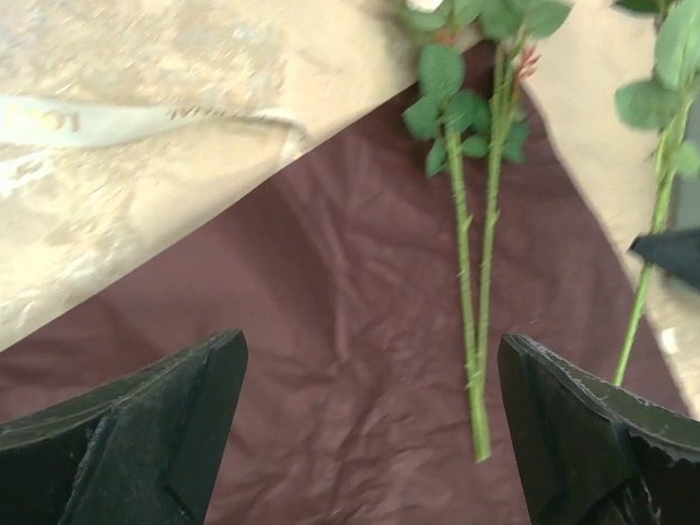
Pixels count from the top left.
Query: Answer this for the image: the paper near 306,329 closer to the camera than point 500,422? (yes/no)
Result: yes
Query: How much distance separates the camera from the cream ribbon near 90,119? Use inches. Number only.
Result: 11
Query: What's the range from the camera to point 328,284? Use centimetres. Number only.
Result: 34
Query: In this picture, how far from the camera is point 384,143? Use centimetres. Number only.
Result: 37
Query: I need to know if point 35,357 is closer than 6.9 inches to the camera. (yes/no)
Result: no
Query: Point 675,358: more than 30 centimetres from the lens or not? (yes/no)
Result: yes
